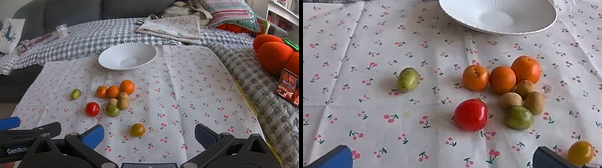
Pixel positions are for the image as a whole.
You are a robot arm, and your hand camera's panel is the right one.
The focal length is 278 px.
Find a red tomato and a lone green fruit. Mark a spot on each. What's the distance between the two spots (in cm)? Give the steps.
Red tomato: at (470, 114), depth ~ 30.4 cm
Lone green fruit: at (407, 79), depth ~ 35.3 cm
Difference across the image ~ 8.5 cm
Depth difference = 35.3 - 30.4 = 4.9 cm
Total distance = sqrt(difference across the image**2 + depth difference**2) = sqrt(8.5**2 + 4.9**2) = 9.8 cm
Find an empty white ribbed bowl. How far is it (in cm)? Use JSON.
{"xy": [498, 12], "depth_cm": 52.1}
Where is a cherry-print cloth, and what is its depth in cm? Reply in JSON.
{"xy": [380, 41], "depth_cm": 44.9}
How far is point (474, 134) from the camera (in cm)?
31.2
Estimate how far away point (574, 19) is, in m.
0.521
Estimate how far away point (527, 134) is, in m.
0.309
